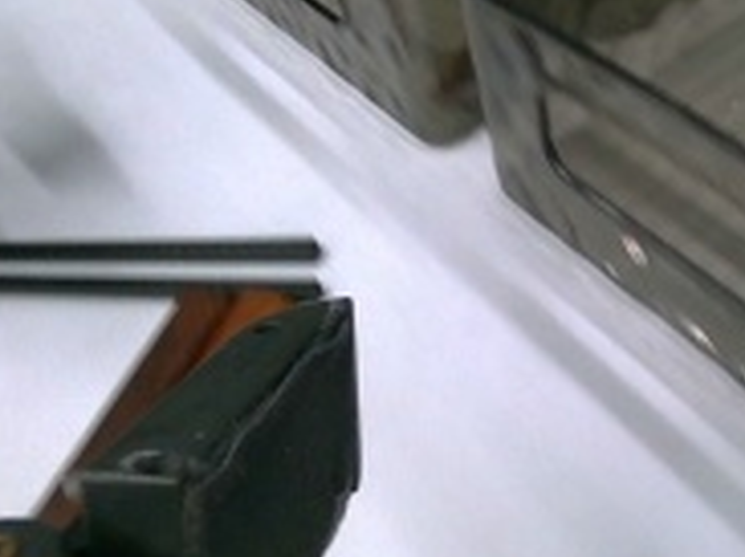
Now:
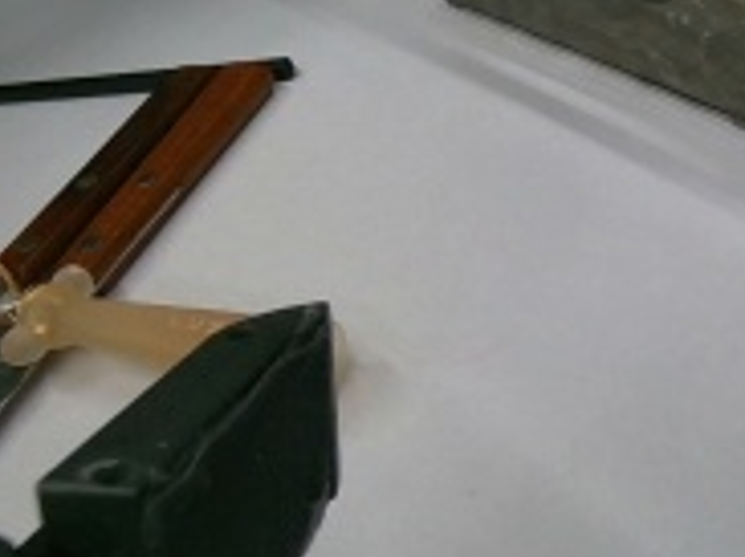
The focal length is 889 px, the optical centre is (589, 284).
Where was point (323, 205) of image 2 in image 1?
[346, 533]
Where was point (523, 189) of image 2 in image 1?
[584, 545]
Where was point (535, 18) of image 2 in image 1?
[608, 259]
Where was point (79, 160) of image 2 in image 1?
[65, 402]
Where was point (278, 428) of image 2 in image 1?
on the gripper
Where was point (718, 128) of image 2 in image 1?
out of view
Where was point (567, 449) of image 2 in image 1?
out of view
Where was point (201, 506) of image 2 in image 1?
on the gripper
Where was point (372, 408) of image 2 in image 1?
out of view
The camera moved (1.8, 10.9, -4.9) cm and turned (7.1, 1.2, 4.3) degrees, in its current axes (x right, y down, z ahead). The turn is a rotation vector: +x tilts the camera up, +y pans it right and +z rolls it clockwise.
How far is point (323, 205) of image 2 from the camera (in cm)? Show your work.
Same point in image 1: (346, 533)
Lens distortion: small
With the camera's turn undone = (346, 533) rotated by (-7.1, -1.2, -4.3) degrees = (339, 678)
Disparity in y = 678 - 205 = 473 px
Pixels from centre = 678 - 284 = 394 px
Depth = (focal length * move down - pixels from centre * move ahead) / disparity = (889 * 10.9 - 394 * (-4.9)) / 473 = (9690.1 - (-1930.6)) / 473 = 11620.7 / 473 = 24.6 cm
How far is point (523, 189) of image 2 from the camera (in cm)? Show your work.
Same point in image 1: (584, 545)
Lens distortion: small
With the camera's turn undone = (584, 545) rotated by (-7.1, -1.2, -4.3) degrees = (589, 670)
Disparity in y = 670 - 189 = 481 px
Pixels from centre = 670 - 284 = 386 px
Depth = (focal length * move down - pixels from centre * move ahead) / disparity = (889 * 10.9 - 386 * (-4.9)) / 481 = (9690.1 - (-1891.4)) / 481 = 11581.5 / 481 = 24.1 cm
